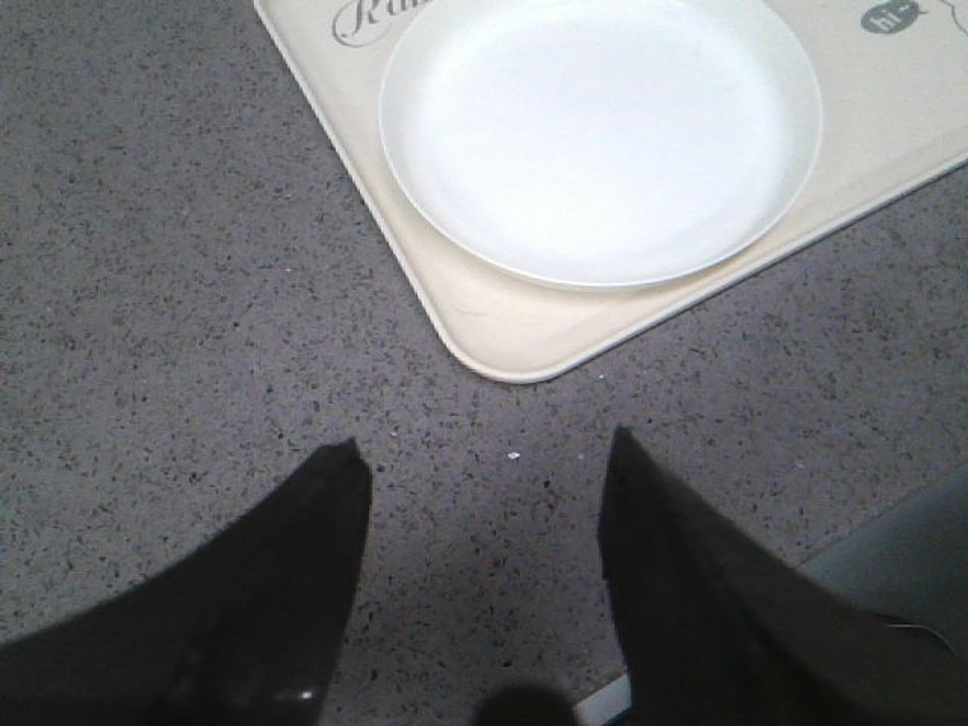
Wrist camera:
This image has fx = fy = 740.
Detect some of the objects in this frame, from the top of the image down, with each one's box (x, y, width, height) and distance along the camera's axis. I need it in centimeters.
- white plate: [380, 0, 443, 289], 32.7 cm
- cream tray: [256, 0, 712, 383], 33.5 cm

